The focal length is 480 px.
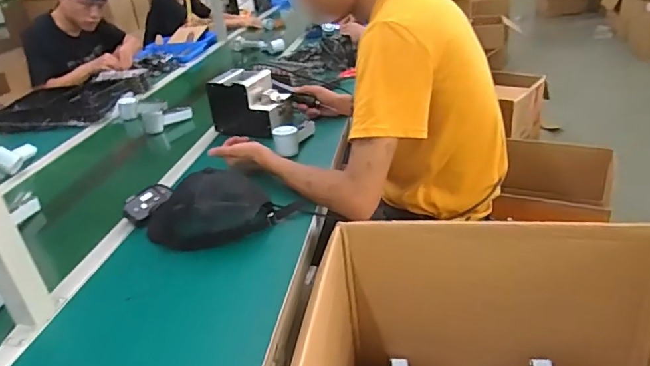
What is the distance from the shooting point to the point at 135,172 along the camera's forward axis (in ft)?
4.272

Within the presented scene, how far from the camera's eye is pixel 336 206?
0.863 m

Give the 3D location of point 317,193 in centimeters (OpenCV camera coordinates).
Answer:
(-1.5, 1.8, 88.3)

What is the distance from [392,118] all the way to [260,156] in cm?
29.9

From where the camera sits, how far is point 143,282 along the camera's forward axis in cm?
75.9

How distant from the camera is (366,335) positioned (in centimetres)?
87.4

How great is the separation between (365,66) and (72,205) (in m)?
0.757

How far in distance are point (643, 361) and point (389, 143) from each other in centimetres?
52.9

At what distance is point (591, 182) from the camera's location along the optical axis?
1.589 meters

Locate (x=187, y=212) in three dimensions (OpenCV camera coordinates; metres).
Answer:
(-0.233, 0.050, 0.808)

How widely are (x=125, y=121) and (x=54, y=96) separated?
39.4 centimetres

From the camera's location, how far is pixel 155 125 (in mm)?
1377

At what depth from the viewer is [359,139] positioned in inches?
32.70

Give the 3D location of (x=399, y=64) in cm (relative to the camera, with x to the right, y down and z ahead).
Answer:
(11.8, -19.1, 78.5)

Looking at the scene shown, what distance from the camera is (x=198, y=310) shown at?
29.88 inches

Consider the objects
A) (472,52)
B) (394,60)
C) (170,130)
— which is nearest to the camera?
(394,60)

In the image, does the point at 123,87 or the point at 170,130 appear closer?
the point at 170,130

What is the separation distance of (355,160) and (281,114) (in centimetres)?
44.7

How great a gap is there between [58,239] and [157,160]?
1.340ft

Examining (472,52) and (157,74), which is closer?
(472,52)

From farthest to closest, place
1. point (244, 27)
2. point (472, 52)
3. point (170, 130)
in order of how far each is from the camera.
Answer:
point (244, 27)
point (170, 130)
point (472, 52)

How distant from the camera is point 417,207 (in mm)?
1005

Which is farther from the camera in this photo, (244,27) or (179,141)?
(244,27)
